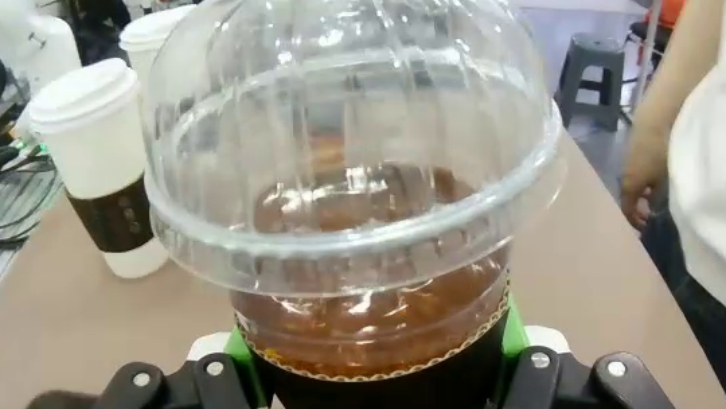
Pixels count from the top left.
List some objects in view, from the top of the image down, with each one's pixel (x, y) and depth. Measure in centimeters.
white paper cup: [143, 38], 39.2 cm
gray stool: [585, 50], 218.3 cm
white paper cup: [88, 120], 27.6 cm

